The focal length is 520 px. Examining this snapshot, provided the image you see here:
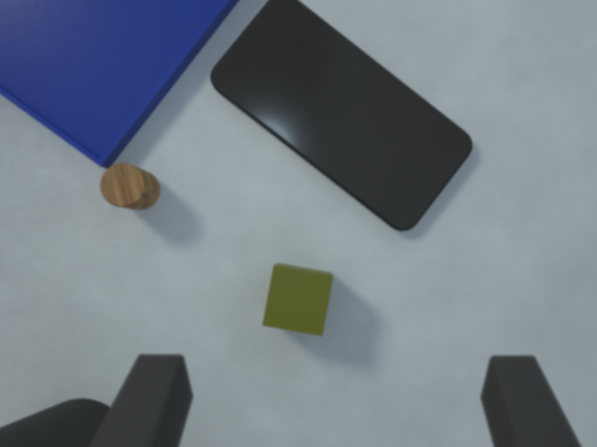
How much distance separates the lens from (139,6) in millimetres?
306

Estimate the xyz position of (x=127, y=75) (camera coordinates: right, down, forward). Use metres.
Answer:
(-0.096, -0.085, 0.305)

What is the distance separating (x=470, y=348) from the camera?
11.69 inches

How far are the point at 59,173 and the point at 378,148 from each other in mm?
182

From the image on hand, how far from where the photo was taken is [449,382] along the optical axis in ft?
0.97

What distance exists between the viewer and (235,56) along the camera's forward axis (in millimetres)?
298

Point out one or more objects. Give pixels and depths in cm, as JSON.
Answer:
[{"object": "phone", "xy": [342, 111], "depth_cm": 29.6}, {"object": "cylinder", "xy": [129, 187], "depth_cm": 27.8}, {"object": "block", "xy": [297, 299], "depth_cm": 27.0}]

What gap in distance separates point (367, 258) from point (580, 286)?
0.13 m

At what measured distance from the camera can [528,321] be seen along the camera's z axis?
0.30 meters

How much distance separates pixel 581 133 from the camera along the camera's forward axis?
11.78 inches

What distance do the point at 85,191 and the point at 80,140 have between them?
0.095 ft

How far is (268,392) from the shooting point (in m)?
0.30

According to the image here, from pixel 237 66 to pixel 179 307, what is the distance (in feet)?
0.46

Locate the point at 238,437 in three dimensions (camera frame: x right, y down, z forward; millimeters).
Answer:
(-34, 121, 299)

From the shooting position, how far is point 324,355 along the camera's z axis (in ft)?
0.98
